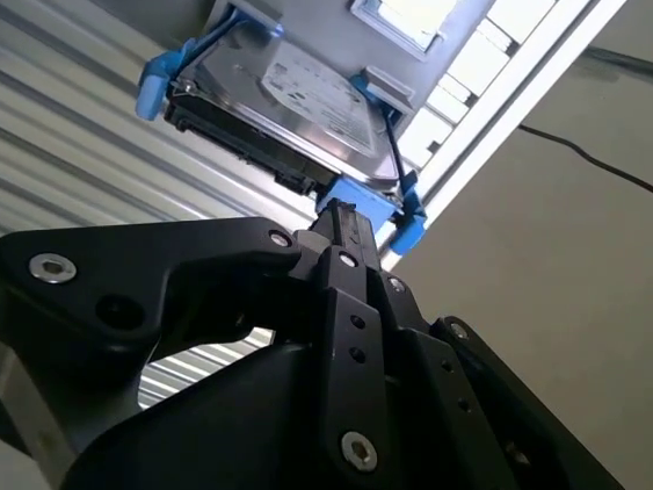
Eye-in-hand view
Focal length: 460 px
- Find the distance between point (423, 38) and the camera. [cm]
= 28.8
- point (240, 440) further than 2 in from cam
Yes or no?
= Yes.
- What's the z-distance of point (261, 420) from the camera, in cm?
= 7.1
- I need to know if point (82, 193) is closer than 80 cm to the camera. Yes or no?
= Yes.
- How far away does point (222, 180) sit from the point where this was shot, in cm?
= 34.9
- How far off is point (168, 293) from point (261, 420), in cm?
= 3.0
